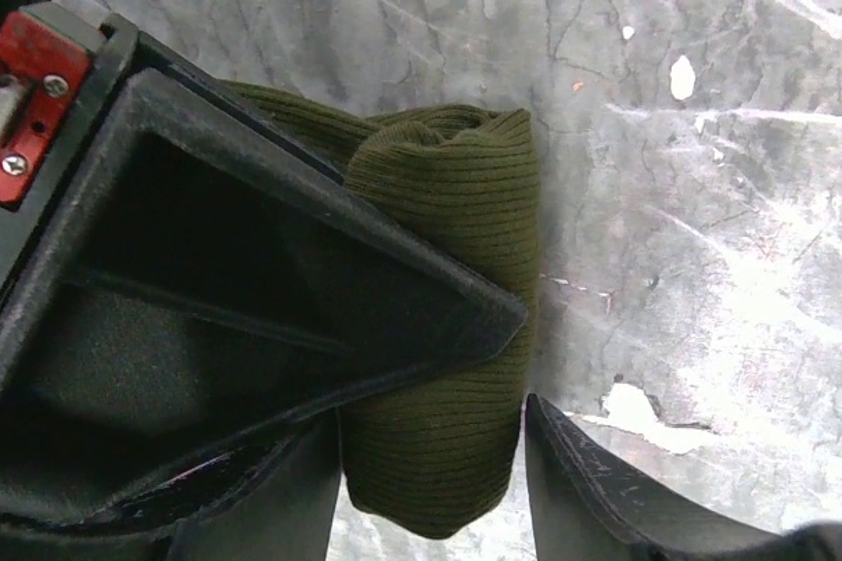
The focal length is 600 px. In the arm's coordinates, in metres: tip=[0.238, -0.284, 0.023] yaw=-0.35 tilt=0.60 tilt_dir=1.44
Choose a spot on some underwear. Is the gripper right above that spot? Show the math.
Underwear: pixel (439, 450)
Going straight down, the gripper lands at: (435, 406)
Error right in the image ≈ 0.005 m
Error up in the image ≈ 0.001 m
Image right, in the arm's axes = (cos(yaw), sin(yaw)) = (cos(-0.35), sin(-0.35)) = (0.939, -0.343)
Image up, in the arm's axes = (-sin(yaw), cos(yaw)) = (0.343, 0.939)
Move = error right × image right + error up × image up = 0.005 × (0.939, -0.343) + 0.001 × (0.343, 0.939) = (0.005, -0.001) m
Goal = tip + move = (0.238, -0.284) + (0.005, -0.001) = (0.243, -0.285) m
Distance to move = √(0.005² + (-0.001)²) = 0.005 m
Lined up (within 0.02 m)? 0.005 < 0.02, so yes
